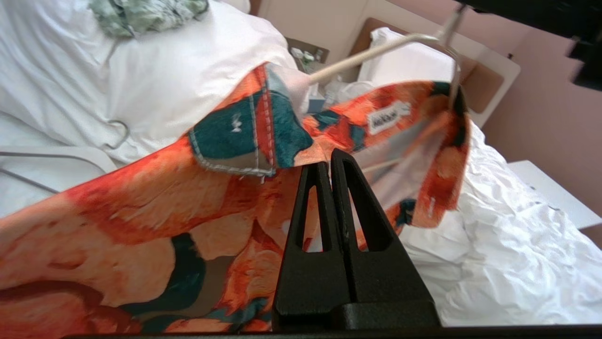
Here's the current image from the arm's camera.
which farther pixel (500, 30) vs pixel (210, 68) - Pixel (500, 30).
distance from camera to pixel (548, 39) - 7.1ft.
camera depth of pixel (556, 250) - 3.8ft.
